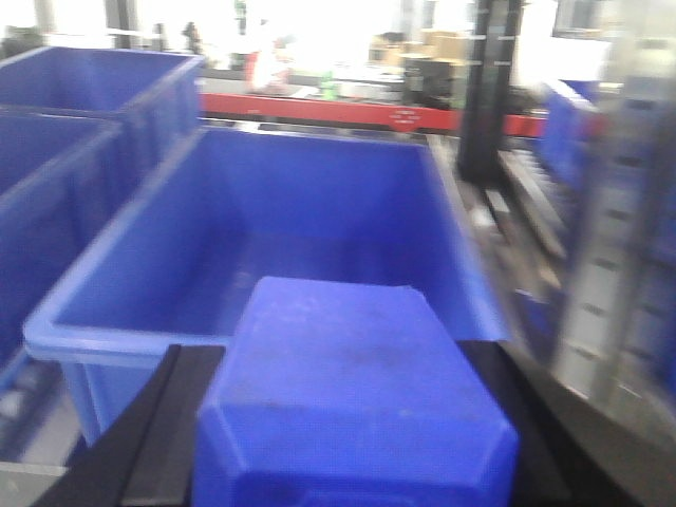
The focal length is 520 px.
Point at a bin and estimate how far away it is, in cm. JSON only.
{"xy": [240, 206], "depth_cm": 82.5}
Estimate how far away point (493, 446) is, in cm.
6.5
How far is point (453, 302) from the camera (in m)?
0.515
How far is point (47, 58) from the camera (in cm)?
112.7
